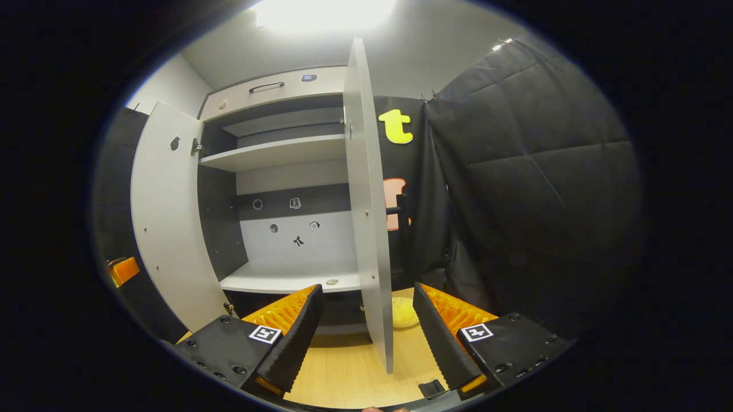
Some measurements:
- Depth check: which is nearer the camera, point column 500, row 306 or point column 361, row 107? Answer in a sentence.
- That would be point column 361, row 107.
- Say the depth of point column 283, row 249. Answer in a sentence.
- The depth is 61.6 cm.
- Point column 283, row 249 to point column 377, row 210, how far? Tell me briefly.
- Somewhere around 56.3 cm.
